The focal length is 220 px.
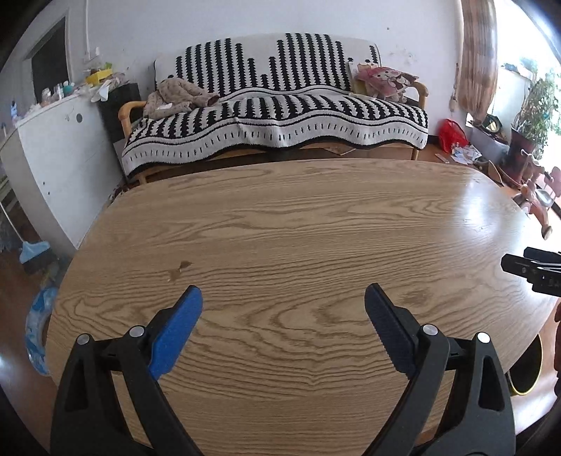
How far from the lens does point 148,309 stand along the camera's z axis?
0.745 ft

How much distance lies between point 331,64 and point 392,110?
59.8 centimetres

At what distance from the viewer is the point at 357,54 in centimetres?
106.7

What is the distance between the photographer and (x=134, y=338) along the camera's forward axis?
61 millimetres

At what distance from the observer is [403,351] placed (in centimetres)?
6.3

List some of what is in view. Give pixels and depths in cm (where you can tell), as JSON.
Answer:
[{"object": "oval wooden table", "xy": [298, 225], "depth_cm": 33.0}, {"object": "white cabinet", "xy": [53, 147]}, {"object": "small stain", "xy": [179, 270], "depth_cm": 27.4}]

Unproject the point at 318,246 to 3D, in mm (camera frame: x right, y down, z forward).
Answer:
(52, 26, 296)

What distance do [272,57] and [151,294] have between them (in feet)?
4.735

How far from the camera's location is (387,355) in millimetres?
177

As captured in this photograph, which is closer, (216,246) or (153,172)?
(216,246)

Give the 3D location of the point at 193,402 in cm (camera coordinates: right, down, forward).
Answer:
(-8.9, 17.5, 14.8)

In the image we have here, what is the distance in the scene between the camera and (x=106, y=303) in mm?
227

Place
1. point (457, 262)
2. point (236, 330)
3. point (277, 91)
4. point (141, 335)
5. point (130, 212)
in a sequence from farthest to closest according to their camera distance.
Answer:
point (277, 91) > point (130, 212) > point (457, 262) > point (236, 330) > point (141, 335)

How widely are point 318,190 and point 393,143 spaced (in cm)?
85.5

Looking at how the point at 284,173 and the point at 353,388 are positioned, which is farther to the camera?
the point at 284,173

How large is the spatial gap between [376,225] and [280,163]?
26.7 centimetres

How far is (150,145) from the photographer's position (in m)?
0.806

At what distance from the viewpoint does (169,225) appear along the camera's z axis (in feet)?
1.132
